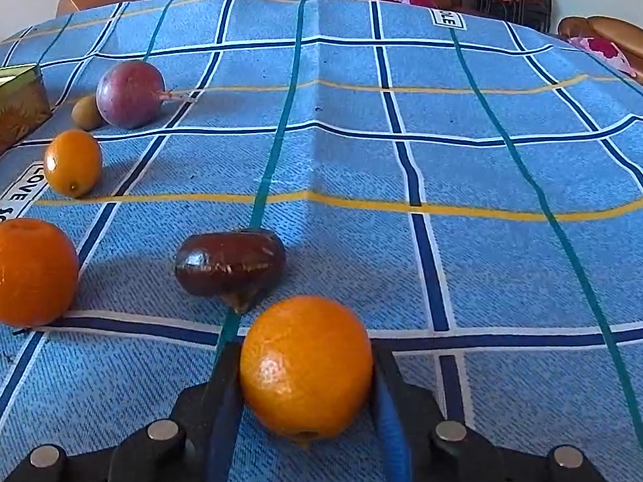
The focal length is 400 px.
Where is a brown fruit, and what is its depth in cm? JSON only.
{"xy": [237, 267], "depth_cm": 12.8}
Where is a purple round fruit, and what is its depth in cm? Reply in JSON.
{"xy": [132, 92], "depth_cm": 24.0}
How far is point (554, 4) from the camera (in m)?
2.79
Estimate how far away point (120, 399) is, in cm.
11.5
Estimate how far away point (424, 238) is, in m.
0.17
